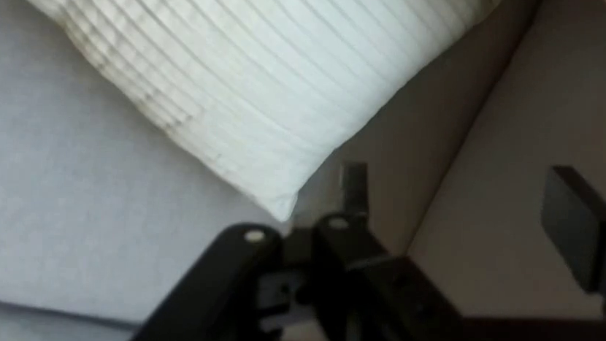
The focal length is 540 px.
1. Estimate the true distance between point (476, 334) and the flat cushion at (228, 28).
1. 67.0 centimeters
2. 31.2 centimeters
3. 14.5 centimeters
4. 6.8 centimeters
2.
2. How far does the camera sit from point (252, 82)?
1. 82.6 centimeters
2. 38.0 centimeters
2.
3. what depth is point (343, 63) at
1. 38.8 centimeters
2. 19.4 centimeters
1.
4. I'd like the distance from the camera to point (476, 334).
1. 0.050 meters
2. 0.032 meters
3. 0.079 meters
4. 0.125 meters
3.
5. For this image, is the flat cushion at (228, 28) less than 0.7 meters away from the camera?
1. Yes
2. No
1.
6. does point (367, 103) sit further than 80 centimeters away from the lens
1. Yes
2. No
2.
